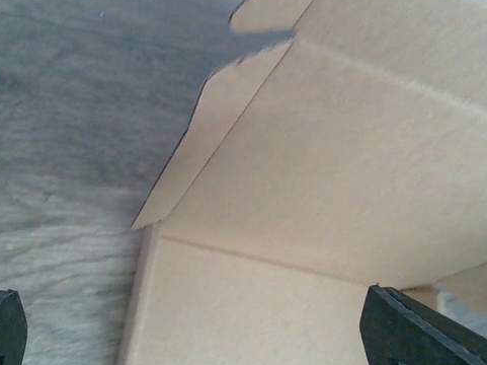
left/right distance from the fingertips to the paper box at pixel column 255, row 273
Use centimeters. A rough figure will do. Right: 4 centimeters.
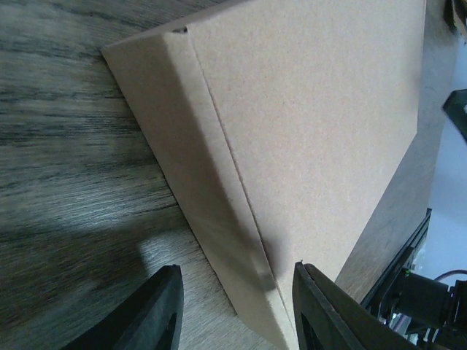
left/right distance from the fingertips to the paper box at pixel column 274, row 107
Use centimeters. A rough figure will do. Right: 1 centimeter.
